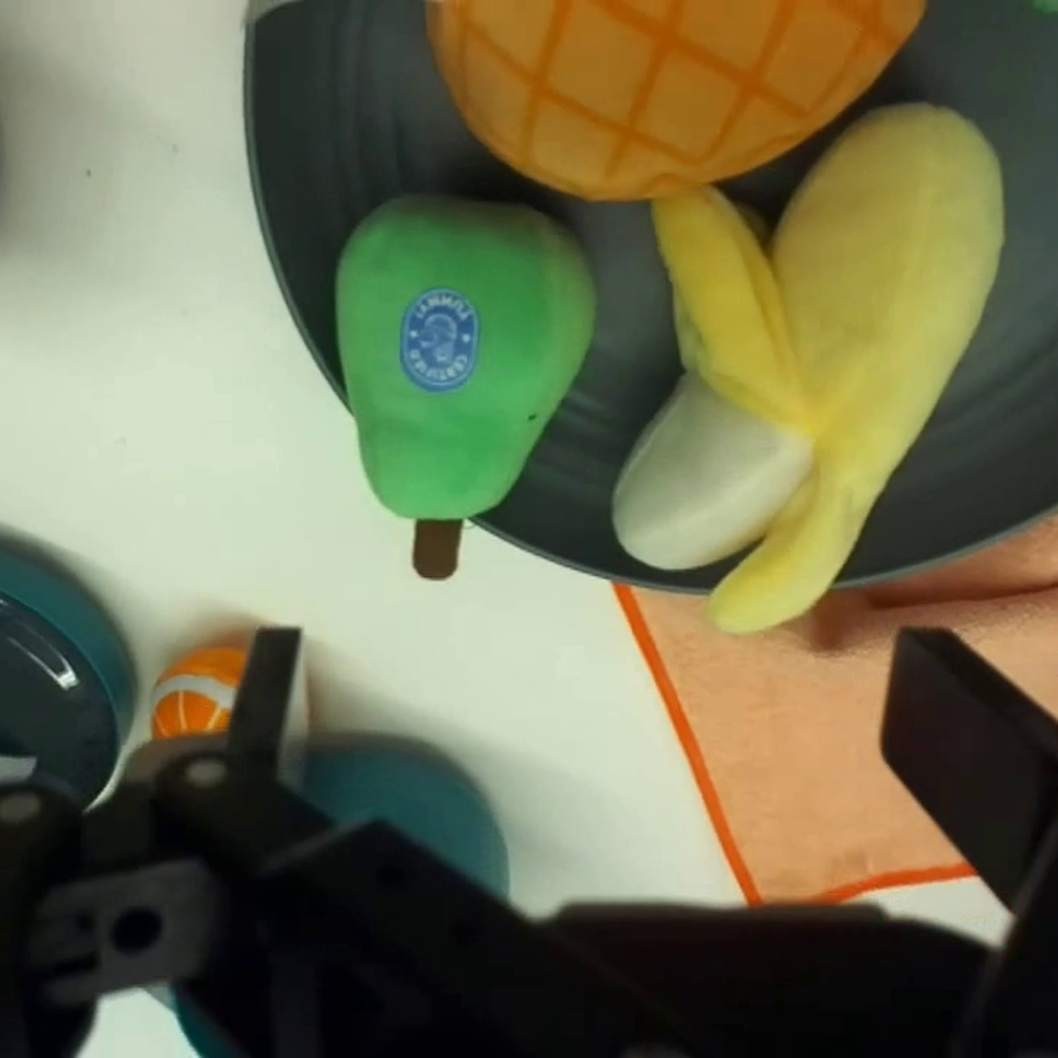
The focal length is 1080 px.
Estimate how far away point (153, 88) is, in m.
0.292
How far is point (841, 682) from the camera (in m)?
0.332
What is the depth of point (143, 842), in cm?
11.2
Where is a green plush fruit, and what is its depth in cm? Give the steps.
Position in the image: (468, 288)
Edges: (439, 522), (477, 204)
Apparent size = √((477 - 439)² + (522 - 204)²) = 320 px
Actual size ≈ 7.7 cm
Distance from the camera = focal length · actual size / apparent size = 1080 · 7.7 / 320 = 26.0 cm
